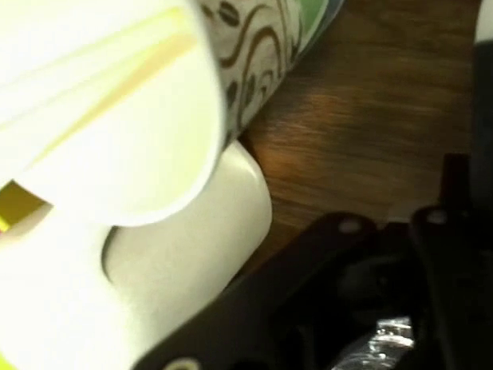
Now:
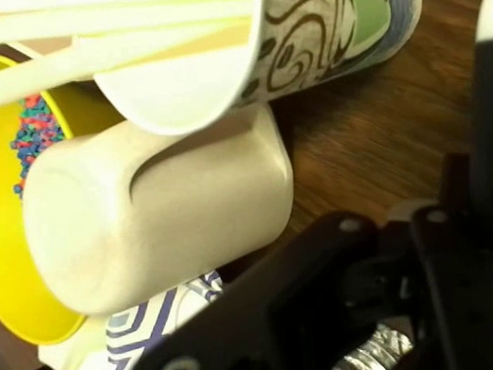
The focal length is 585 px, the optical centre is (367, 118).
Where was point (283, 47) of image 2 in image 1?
[245, 83]
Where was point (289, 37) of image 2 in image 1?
[247, 69]
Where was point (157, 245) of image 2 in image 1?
[156, 312]
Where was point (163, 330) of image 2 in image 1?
hidden
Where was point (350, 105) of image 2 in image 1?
[301, 82]
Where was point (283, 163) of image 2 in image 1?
[251, 167]
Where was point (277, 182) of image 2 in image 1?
[248, 186]
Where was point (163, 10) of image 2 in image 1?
[65, 70]
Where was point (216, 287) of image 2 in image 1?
hidden
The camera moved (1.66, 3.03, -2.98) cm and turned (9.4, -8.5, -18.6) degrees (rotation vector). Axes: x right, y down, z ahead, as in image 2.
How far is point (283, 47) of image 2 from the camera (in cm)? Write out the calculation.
Match in image 1: (245, 83)
Lens distortion: small
With the camera's turn undone = (245, 83) rotated by (-9.4, 8.5, 18.6) degrees = (334, 155)
Disparity in y = 155 - 47 = 108 px
Pixels from centre = 155 - 118 = 37 px
Depth = (focal length * move down - pixels from centre * move ahead) / disparity = (585 * 3.03 - 37 * (-2.98)) / 108 = (1772.55 - (-110.26)) / 108 = 1882.81 / 108 = 17.4 cm
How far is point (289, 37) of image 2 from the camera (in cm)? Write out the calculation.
Match in image 1: (247, 69)
Lens distortion: small
With the camera's turn undone = (247, 69) rotated by (-9.4, 8.5, 18.6) degrees = (340, 143)
Disparity in y = 143 - 37 = 106 px
Pixels from centre = 143 - 118 = 25 px
Depth = (focal length * move down - pixels from centre * move ahead) / disparity = (585 * 3.03 - 25 * (-2.98)) / 106 = (1772.55 - (-74.5)) / 106 = 1847.05 / 106 = 17.4 cm
